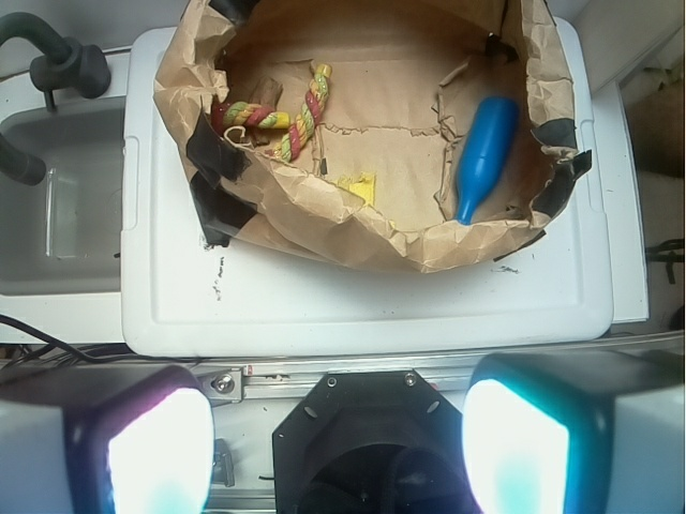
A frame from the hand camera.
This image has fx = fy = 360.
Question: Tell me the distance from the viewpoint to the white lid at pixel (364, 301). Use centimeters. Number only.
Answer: 29.2

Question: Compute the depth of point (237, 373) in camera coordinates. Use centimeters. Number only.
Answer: 29.5

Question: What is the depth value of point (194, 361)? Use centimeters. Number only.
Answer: 30.0

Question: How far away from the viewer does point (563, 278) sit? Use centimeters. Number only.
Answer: 29.1

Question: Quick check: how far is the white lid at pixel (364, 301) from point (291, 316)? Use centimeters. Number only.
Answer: 6.2

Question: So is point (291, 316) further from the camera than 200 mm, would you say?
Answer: Yes.

